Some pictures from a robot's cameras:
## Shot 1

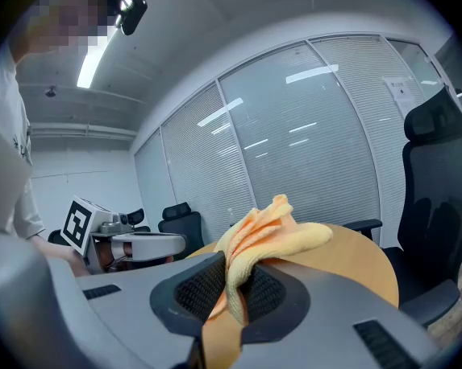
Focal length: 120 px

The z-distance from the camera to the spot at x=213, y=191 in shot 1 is 1.33 m.
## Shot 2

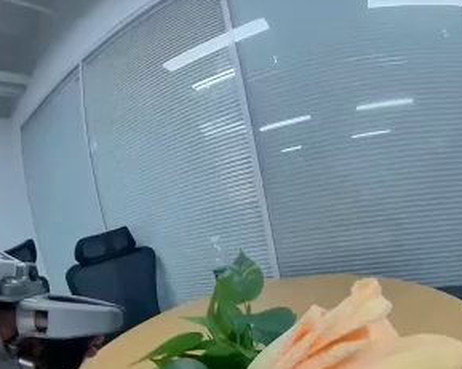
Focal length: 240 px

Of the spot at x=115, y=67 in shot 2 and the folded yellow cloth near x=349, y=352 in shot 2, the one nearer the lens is the folded yellow cloth near x=349, y=352 in shot 2.
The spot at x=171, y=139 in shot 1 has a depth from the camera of 1.59 m.
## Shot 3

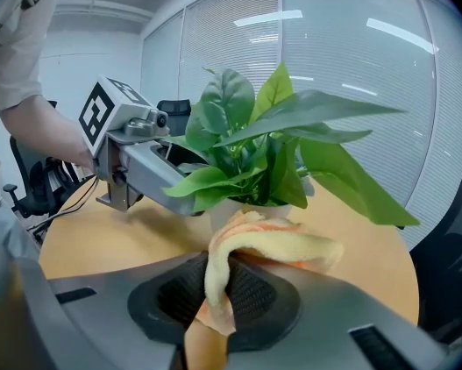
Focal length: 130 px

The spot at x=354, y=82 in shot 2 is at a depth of 0.98 m.
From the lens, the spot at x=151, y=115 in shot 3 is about 0.14 m away.
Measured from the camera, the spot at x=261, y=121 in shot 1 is 1.06 m away.
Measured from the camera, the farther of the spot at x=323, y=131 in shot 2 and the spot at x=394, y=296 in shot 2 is the spot at x=323, y=131 in shot 2.
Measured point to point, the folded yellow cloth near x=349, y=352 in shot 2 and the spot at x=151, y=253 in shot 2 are 1.41 m apart.
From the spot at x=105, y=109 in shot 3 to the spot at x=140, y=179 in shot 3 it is 0.09 m.
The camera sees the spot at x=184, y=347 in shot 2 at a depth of 0.20 m.
